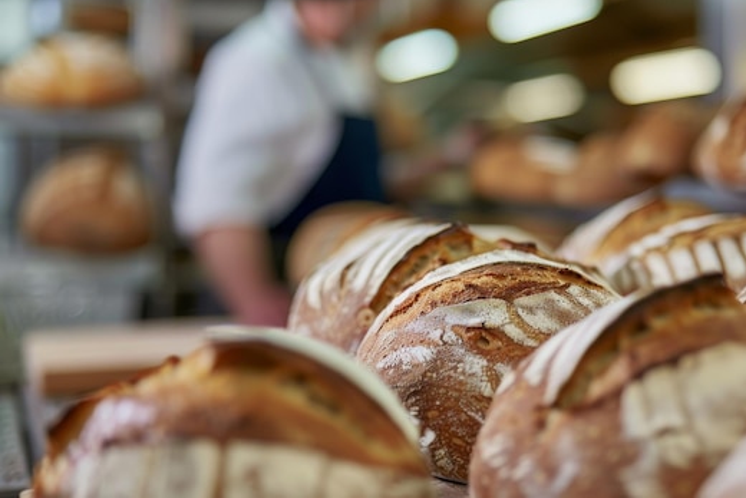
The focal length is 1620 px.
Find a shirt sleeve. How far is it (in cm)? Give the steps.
Location: (231, 144)
Edge pixels: (211, 227), (253, 53)
Apparent span = sqrt((253 - 211)^2 + (227 - 53)^2) = 179 px
Real span: about 35.1 cm
Depth = focal length * real span / apparent span = 1620 * 35.1 / 179 = 317.7 cm
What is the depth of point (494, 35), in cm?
432.1
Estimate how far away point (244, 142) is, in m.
3.160
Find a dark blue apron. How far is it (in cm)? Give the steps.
Location: (336, 181)
Edge pixels: (274, 260), (376, 128)
Apparent span = sqrt((376 - 274)^2 + (260 - 128)^2) = 167 px
Real span: about 35.0 cm
Depth = focal length * real span / apparent span = 1620 * 35.0 / 167 = 339.5 cm
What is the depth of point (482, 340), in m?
1.540
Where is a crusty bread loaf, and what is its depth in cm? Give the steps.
Location: (472, 339)
Edge pixels: (403, 402), (561, 261)
Apparent span = sqrt((561 - 403)^2 + (402 - 261)^2) = 212 px
Real span: about 20.2 cm
Depth = focal length * real span / apparent span = 1620 * 20.2 / 212 = 154.4 cm
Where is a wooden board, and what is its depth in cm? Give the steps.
Location: (104, 352)
Edge pixels: (26, 369), (224, 322)
Apparent span = sqrt((224 - 26)^2 + (369 - 322)^2) = 204 px
Real span: about 30.2 cm
Depth = focal length * real span / apparent span = 1620 * 30.2 / 204 = 239.8 cm
